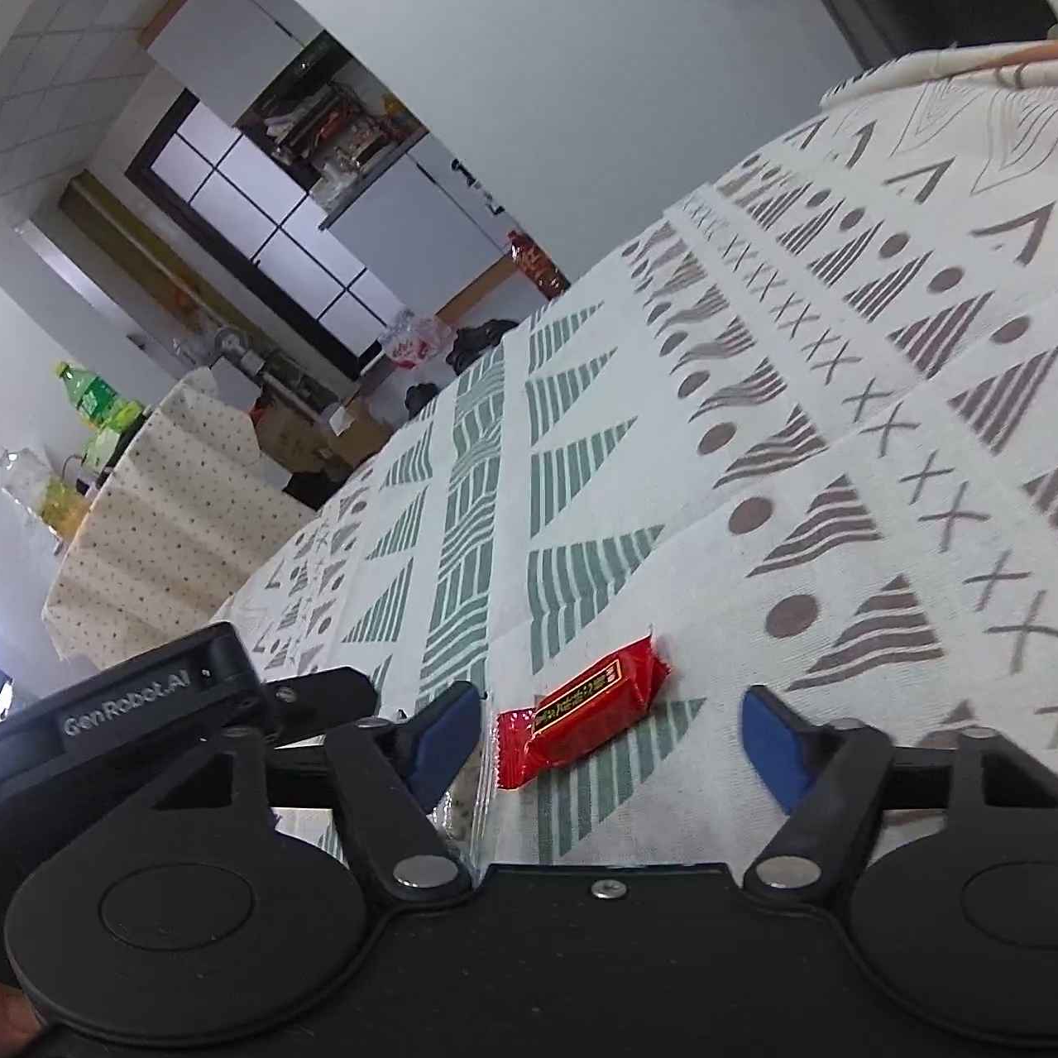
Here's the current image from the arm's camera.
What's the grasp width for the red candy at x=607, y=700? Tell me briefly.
The width of the red candy at x=607, y=700 is 2.4 cm.
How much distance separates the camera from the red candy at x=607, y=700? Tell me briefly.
Looking through the camera, the red candy at x=607, y=700 is about 18.8 cm away.
